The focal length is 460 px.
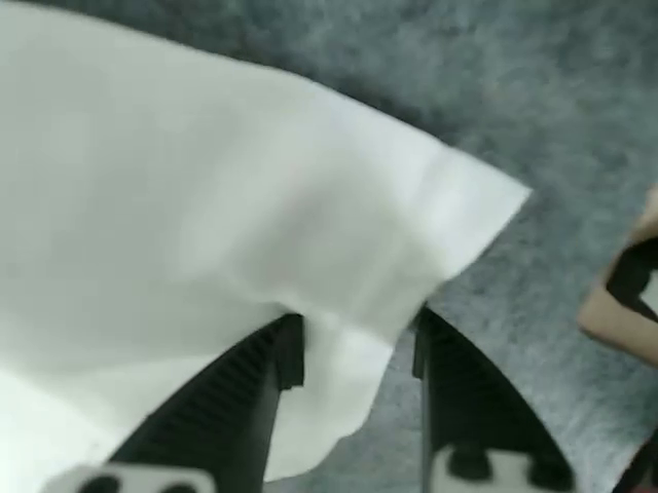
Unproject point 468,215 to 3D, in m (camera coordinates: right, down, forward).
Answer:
(0.032, -0.007, 0.106)

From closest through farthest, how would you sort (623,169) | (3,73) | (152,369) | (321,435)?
1. (3,73)
2. (623,169)
3. (152,369)
4. (321,435)

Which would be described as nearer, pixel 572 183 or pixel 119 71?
pixel 119 71

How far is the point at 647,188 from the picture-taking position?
4.18 inches

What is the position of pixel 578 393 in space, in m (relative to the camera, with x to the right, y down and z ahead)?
(0.084, 0.049, 0.156)

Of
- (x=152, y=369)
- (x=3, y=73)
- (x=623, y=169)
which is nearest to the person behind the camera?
(x=3, y=73)

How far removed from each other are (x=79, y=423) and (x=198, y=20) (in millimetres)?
113

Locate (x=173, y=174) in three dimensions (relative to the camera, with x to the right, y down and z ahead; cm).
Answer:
(-3.1, -1.5, 9.3)

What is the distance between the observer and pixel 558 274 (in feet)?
0.393

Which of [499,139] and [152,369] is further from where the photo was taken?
[152,369]

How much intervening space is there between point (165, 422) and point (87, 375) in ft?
0.149

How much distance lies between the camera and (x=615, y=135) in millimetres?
97

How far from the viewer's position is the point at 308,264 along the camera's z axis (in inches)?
4.31

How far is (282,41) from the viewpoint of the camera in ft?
0.266

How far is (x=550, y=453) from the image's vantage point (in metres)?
0.077

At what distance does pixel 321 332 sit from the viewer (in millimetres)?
122

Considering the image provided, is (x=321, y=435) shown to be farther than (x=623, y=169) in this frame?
Yes

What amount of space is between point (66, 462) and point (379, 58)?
0.144m

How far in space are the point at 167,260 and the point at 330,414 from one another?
73 mm

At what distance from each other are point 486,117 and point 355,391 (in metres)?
0.087

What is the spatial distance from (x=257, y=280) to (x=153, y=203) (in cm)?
2.9

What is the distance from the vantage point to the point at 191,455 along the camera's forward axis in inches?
3.23

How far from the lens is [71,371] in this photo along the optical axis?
0.119 m
